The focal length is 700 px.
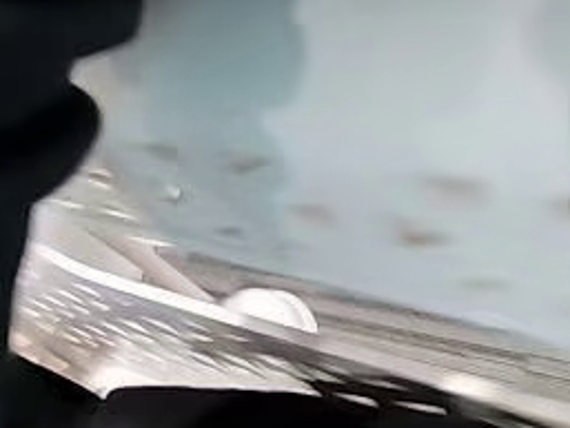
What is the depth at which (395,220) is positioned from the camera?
96 mm

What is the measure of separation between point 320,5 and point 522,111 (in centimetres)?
2.7

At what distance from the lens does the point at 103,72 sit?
0.083 meters

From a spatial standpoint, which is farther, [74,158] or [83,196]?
[83,196]

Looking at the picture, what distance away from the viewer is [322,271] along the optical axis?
10.6 cm

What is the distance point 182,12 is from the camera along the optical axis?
78 mm

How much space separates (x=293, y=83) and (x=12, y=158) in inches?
1.39

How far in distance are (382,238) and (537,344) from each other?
25mm

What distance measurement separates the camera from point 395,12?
9.1 centimetres

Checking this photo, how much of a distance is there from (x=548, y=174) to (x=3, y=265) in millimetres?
70

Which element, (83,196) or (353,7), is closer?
(353,7)

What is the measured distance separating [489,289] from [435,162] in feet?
0.060

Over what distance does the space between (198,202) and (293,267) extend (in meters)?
0.018

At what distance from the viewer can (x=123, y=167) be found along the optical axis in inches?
4.22

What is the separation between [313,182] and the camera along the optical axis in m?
0.099

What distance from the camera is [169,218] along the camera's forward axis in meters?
0.113

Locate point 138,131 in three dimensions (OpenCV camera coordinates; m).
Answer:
(-0.019, -0.011, 0.093)

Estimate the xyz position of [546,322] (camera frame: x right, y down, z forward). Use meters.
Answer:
(0.033, 0.014, 0.090)

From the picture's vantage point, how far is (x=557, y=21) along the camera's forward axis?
0.093 metres

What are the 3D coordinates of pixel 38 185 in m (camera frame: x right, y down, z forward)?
(-0.030, -0.003, 0.086)
